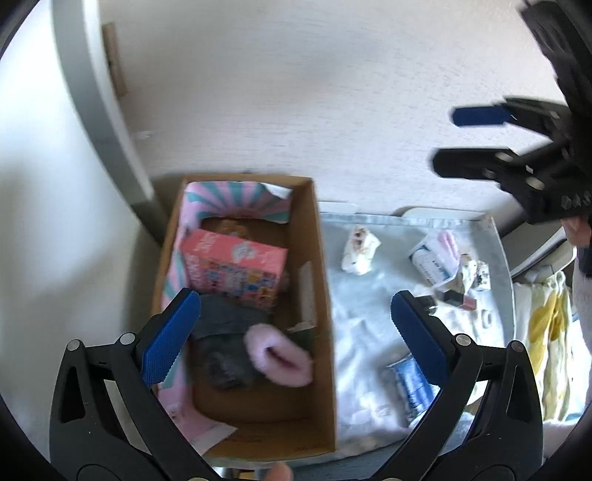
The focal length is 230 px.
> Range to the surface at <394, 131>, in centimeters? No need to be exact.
21 cm
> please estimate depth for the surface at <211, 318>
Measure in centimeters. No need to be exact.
25 cm
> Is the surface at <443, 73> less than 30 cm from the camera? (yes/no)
Yes
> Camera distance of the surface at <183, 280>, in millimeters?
252 mm
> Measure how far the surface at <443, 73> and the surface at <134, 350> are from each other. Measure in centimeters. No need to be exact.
30 cm
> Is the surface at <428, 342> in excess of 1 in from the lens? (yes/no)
Yes
